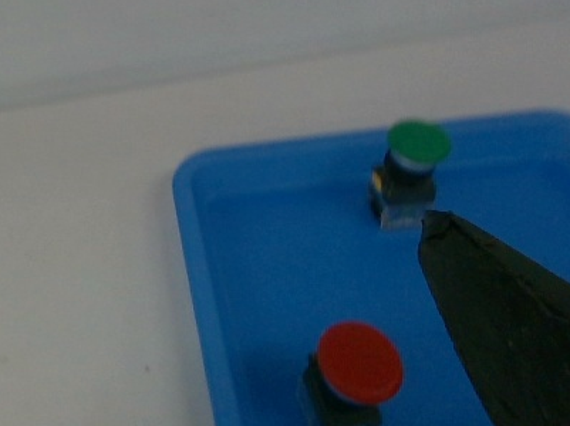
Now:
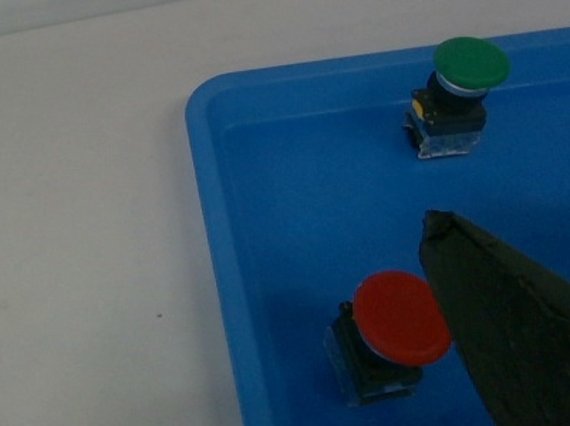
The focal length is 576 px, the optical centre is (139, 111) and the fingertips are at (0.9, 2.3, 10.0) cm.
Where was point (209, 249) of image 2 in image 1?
[193, 307]
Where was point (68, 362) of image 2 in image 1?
[62, 412]
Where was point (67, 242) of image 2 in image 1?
[62, 300]
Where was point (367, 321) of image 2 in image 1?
[330, 367]
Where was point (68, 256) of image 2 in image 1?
[63, 313]
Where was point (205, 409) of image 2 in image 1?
out of view
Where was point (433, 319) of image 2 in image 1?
[387, 363]
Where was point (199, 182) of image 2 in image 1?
[184, 246]
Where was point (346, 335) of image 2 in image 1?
[314, 385]
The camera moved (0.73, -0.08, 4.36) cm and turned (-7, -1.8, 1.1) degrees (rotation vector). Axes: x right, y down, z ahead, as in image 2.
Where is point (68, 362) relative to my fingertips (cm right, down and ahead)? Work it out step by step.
In image 1: (62, 412)
Lens distortion: small
Without the rotation = (62, 412) rotated by (7, 1.8, -1.1) degrees = (89, 328)
Disparity in y = 328 - 362 = -34 px
Pixels from centre = 328 - 111 = 217 px
Depth = (focal length · move down - pixels from centre · move ahead) / disparity = (576 · (-0.08) - 217 · 4.36) / (-34) = (-46.08 - 946.12) / (-34) = -992.2 / (-34) = 29.2 cm
Right of the camera ≈ -3.6 cm
Down from the camera ≈ 12.9 cm
Offset = (right, down, depth) - fingertips = (-3.6, 12.9, 29.2) - (0.9, 2.3, 10.0) = (-4.5, 10.6, 19.2) cm
Would closing now pinch that exact spot? no
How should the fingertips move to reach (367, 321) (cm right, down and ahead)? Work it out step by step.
In image 1: (330, 367)
Lens distortion: small
Without the rotation = (330, 367) rotated by (7, 1.8, -1.1) degrees = (345, 285)
Disparity in y = 285 - 321 = -36 px
Pixels from centre = 285 - 111 = 174 px
Depth = (focal length · move down - pixels from centre · move ahead) / disparity = (576 · (-0.08) - 174 · 4.36) / (-36) = (-46.08 - 758.64) / (-36) = -804.72 / (-36) = 22.4 cm
Right of the camera = (x - centre x) · depth / focal length = (367 - 139) · 22.4 / 576 = 8.9 cm
Down from the camera = (y - centre y) · depth / focal length = (321 - 111) · 22.4 / 576 = 8.2 cm
Offset = (right, down, depth) - fingertips = (8.9, 8.2, 22.4) - (0.9, 2.3, 10.0) = (8.0, 5.9, 12.4) cm
Would closing now pinch that exact spot? no
